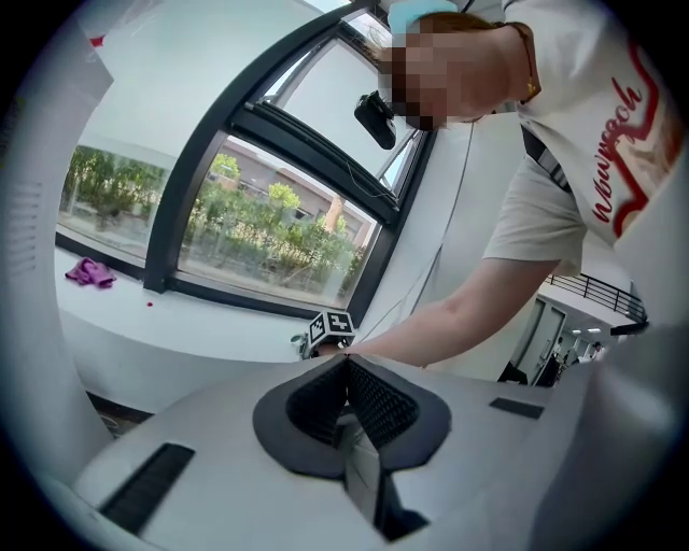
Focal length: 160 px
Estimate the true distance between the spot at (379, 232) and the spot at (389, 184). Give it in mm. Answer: In the real scene, the spot at (379, 232) and the spot at (389, 184) are separated by 335 mm, point to point.
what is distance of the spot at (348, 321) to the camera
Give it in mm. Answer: The z-distance from the camera to the spot at (348, 321) is 357 mm.
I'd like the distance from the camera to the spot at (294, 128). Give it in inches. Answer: Seen from the camera, the spot at (294, 128) lies at a depth of 18.5 in.
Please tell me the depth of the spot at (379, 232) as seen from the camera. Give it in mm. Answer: Seen from the camera, the spot at (379, 232) lies at a depth of 939 mm.
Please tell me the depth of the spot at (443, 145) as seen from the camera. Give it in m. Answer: From the viewpoint of this photo, the spot at (443, 145) is 0.764 m away.
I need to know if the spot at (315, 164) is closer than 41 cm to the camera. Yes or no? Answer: no
